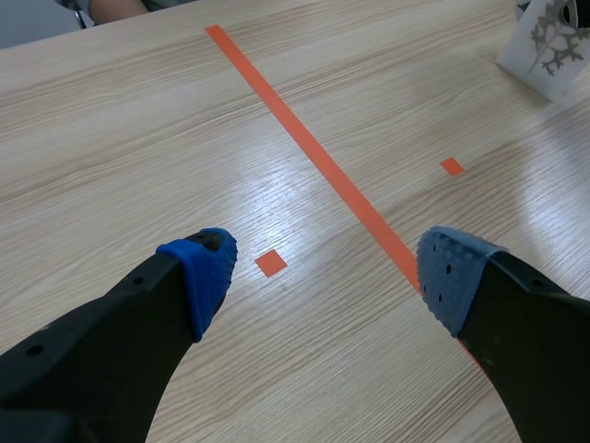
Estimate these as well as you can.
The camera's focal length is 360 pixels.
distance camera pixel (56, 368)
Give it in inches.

approximately 2.5 in

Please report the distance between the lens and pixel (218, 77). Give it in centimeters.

approximately 40.8 cm

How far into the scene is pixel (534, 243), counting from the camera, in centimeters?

approximately 32.7 cm

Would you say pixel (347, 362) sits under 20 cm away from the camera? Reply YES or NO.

NO

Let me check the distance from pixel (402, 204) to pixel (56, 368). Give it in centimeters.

approximately 31.4 cm

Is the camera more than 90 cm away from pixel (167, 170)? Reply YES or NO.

NO

